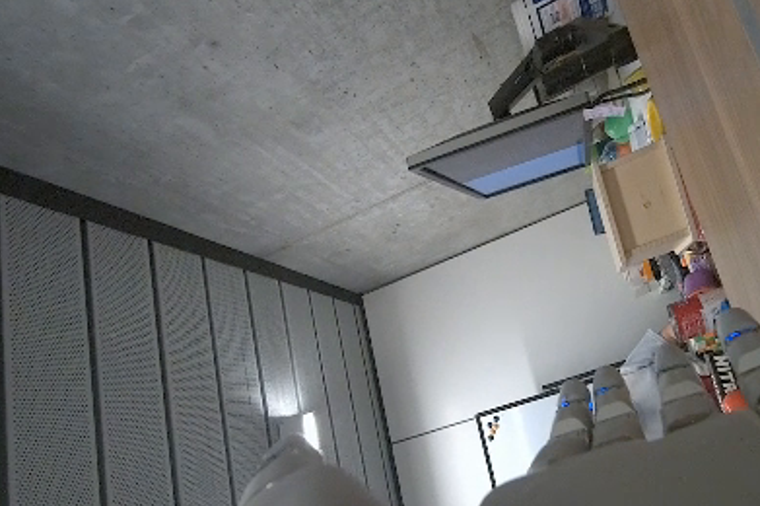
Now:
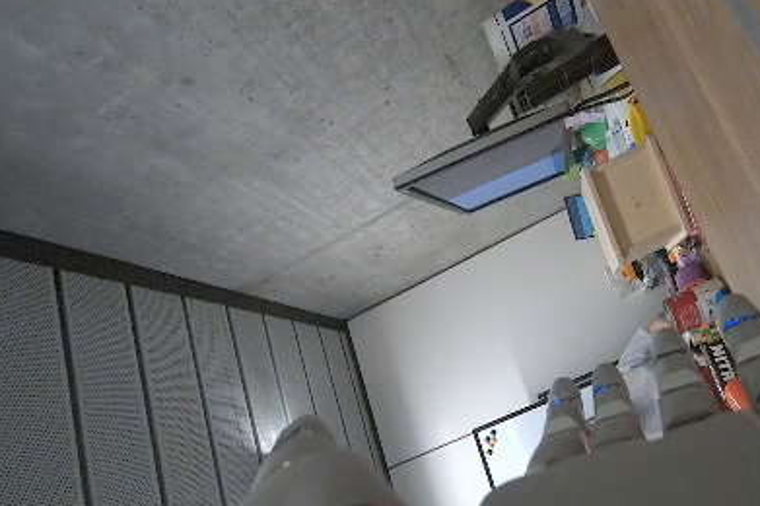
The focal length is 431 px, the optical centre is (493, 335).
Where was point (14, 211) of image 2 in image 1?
[46, 159]
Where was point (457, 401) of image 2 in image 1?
[464, 385]
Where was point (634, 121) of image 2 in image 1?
[652, 119]
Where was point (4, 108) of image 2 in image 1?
[38, 58]
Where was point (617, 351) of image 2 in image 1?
[626, 349]
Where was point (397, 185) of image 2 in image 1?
[410, 165]
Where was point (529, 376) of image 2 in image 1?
[538, 366]
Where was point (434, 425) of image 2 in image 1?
[439, 405]
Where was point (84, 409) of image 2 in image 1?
[101, 357]
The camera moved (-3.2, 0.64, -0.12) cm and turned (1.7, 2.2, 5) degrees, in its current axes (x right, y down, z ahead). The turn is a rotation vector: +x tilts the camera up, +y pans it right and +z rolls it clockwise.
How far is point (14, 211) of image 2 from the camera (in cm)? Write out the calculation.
Same point in image 1: (46, 159)
Lens distortion: small, but non-square pixels can throw off triangulation
Estimated depth ≈ 116.6 cm
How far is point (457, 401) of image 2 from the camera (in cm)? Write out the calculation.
Same point in image 1: (464, 385)
Lens distortion: small
With the camera's turn undone = (464, 385) rotated by (-1.7, -2.2, -5) degrees = (452, 401)
Disparity in x = 452 − 457 = -5 px, too small to triangulate
Estimated depth ≈ 243.6 cm
